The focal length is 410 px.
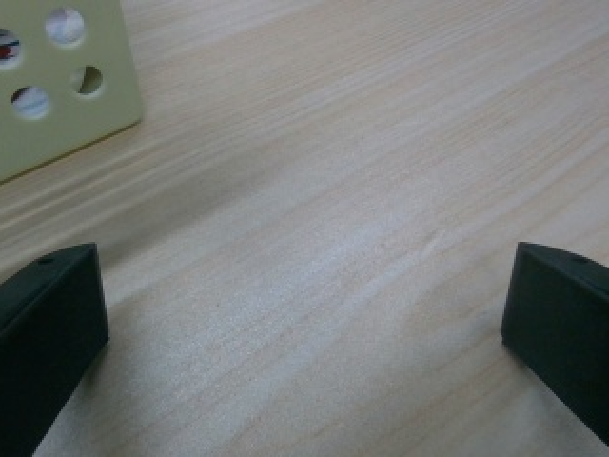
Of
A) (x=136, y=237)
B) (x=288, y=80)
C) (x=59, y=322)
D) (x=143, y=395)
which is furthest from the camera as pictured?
(x=288, y=80)

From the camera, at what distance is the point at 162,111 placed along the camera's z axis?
133 millimetres

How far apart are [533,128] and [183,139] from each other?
11.3 centimetres

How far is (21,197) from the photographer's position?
0.361 feet

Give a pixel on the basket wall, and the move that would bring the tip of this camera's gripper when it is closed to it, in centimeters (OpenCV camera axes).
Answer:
(8,151), offset (-7.9, -2.8, -1.0)

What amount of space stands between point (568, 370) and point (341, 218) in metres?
0.060

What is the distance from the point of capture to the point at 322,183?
12.1 cm

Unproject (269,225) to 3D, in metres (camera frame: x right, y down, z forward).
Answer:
(-0.010, -0.001, 0.112)

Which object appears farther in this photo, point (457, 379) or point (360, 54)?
point (360, 54)

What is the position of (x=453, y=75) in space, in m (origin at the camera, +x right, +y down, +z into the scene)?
(0.053, -0.055, 0.153)

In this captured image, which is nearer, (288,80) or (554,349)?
(554,349)

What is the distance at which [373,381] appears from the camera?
9.2 cm

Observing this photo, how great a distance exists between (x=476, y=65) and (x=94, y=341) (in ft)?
0.508

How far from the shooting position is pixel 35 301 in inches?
2.28

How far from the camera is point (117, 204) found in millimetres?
111

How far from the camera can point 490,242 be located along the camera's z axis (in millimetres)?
114

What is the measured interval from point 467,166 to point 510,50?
0.222ft

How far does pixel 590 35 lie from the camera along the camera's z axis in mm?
173
